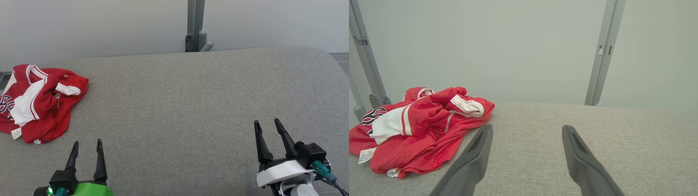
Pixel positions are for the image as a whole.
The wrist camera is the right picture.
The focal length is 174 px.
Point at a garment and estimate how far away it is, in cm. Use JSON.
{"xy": [418, 140], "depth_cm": 26.4}
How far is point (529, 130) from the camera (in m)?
0.358
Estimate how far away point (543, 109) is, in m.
0.455
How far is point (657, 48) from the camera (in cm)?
70.7
